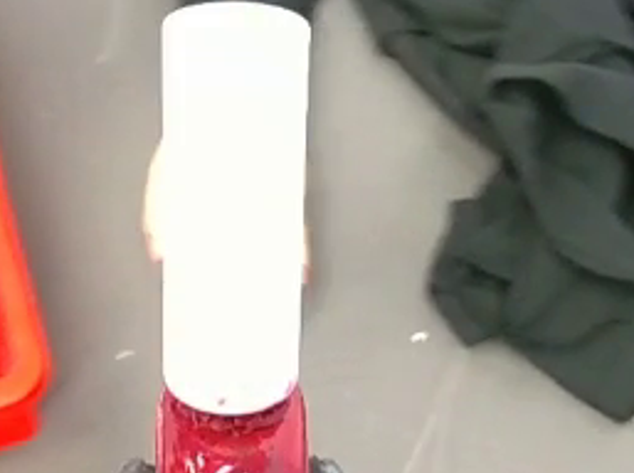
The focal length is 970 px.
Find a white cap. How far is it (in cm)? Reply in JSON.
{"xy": [233, 60], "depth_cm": 9.5}
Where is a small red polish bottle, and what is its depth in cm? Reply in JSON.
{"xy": [233, 422], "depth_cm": 11.9}
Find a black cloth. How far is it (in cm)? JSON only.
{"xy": [600, 254], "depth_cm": 48.3}
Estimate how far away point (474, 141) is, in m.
0.600
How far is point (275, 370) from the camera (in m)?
0.121
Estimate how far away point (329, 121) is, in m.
0.608
